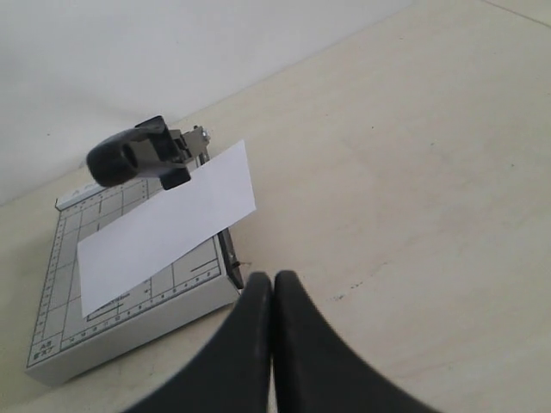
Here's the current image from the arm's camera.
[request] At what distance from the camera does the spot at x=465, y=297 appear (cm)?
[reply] Depth: 28.0 cm.
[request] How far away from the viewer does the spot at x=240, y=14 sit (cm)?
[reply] The depth is 55.8 cm.
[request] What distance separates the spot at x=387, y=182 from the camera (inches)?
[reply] I'd estimate 14.9 in.
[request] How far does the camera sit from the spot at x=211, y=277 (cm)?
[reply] The depth is 32.6 cm.
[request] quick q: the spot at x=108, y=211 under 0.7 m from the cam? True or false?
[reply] true
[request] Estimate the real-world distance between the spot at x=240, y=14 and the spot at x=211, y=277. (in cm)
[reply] I'd say 37.7 cm.
